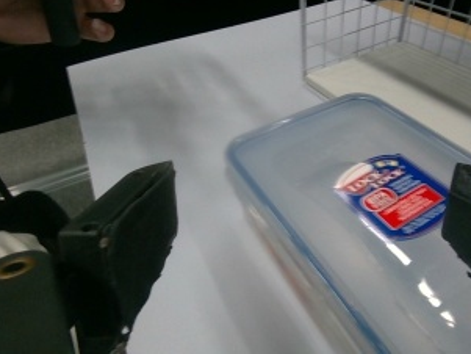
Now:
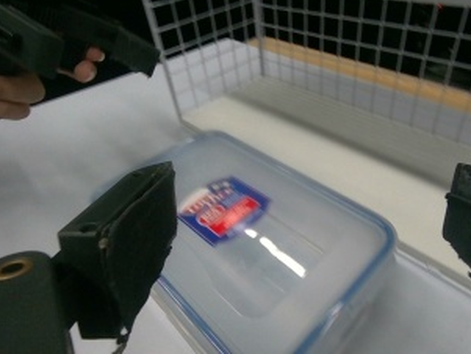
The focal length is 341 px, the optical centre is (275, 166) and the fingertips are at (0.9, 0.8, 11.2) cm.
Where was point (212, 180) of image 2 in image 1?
[374, 155]
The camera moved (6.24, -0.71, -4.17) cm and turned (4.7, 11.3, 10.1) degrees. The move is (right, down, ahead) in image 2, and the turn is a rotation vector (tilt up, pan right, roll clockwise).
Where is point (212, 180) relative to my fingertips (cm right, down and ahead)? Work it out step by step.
Same point in image 1: (374, 155)
Lens distortion: small
Corrected for the turn = (374, 155) rotated by (-4.7, -11.3, -10.1) degrees = (304, 172)
Shift in x = 304 - 212 = 92 px
Pixels from centre = 304 - 275 = 29 px
Depth = (focal length * move right - pixels from centre * move ahead) / shift = (341 * 6.24 - 29 * (-4.17)) / 92 = (2127.84 - (-120.93)) / 92 = 2248.77 / 92 = 24.4 cm
Right of the camera = (x - centre x) * depth / focal length = (212 - 275) * 24.4 / 341 = -4.5 cm
Down from the camera = (y - centre y) * depth / focal length = (180 - 166) * 24.4 / 341 = 1.0 cm
From the fingertips = (right, down, depth) - fingertips = (-4.5, 1.0, 24.4) - (0.9, 0.8, 11.2) = (-5.4, 0.2, 13.2) cm
Between the fingers? no
